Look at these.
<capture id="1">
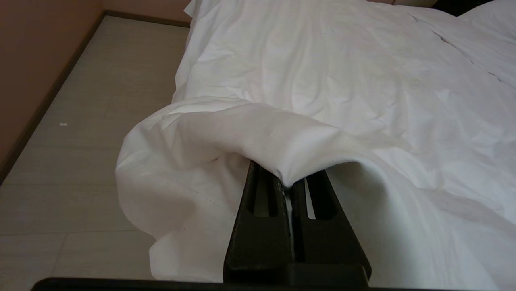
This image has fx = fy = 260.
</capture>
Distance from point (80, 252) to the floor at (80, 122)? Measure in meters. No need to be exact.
0.7
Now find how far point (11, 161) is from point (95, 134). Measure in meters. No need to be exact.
0.3
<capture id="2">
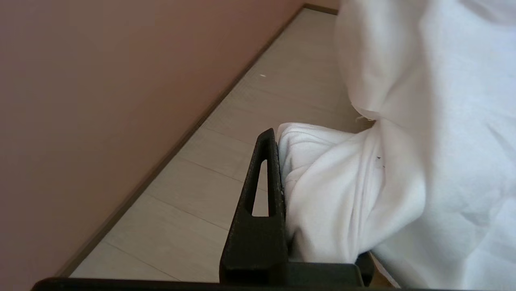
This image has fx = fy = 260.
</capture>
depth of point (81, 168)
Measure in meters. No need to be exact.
0.7
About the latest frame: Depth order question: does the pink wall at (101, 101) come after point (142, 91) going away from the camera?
No
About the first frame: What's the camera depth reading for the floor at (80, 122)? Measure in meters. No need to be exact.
1.3
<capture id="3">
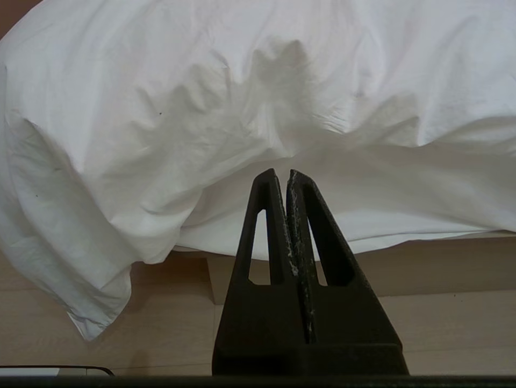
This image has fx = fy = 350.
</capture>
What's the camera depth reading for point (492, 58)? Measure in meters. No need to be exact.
0.3
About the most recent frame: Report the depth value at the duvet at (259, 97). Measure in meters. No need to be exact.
0.3
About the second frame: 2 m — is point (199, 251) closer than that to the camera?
Yes
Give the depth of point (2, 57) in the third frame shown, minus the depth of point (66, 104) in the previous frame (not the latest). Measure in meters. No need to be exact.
-0.2
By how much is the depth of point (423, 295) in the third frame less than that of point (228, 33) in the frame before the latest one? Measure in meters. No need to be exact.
0.3
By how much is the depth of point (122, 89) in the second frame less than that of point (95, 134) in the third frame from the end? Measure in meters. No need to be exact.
0.6
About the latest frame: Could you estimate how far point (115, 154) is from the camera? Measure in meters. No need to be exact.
0.3
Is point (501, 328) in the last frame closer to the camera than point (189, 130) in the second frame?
Yes
